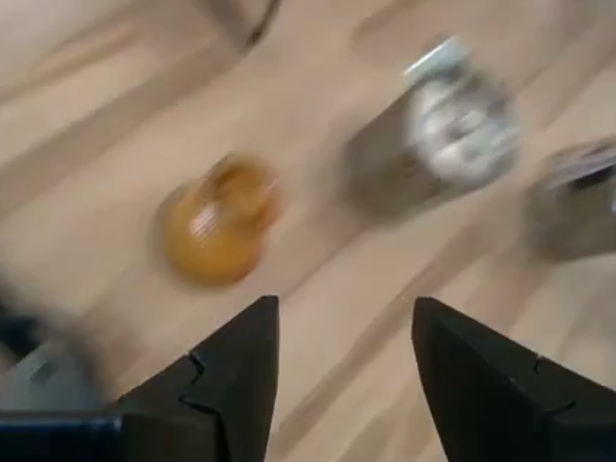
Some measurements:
The sideways correction needed to align the end effector with the amber holder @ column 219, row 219 is 0.05 metres left.
For the fingertips to be even with the amber holder, the arm must advance 0.12 metres.
